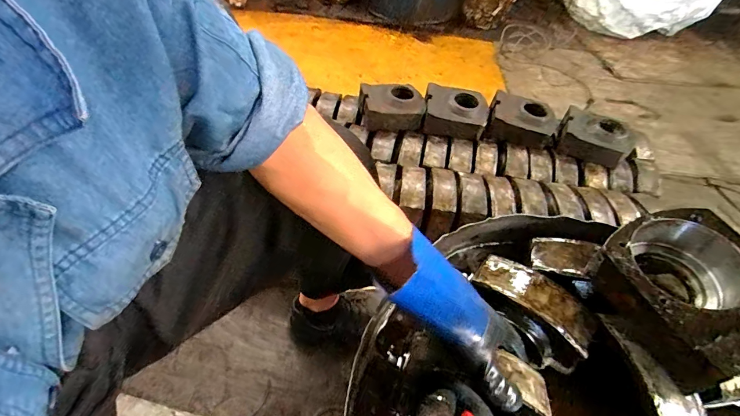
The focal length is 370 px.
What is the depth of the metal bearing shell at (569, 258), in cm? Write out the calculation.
Opposite edges: (530, 250), (599, 261)
Real size: about 9.9 cm
Size in pixels = sqrt((599 - 530)^2 + (261 - 250)^2) = 70 px
Depth = focal length * real size / size in pixels = 370 * 9.9 / 70 = 52.3 cm
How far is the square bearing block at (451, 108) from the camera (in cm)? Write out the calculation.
Opposite edges: (425, 103), (488, 114)
Real size: about 19.5 cm
Size in pixels = sqrt((488 - 425)^2 + (114 - 103)^2) = 64 px
Depth = focal length * real size / size in pixels = 370 * 19.5 / 64 = 112.7 cm
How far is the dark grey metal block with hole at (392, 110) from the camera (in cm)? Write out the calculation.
Opposite edges: (362, 107), (425, 107)
Real size: about 19.3 cm
Size in pixels = 425 - 362 = 63 px
Depth = focal length * real size / size in pixels = 370 * 19.3 / 63 = 113.3 cm
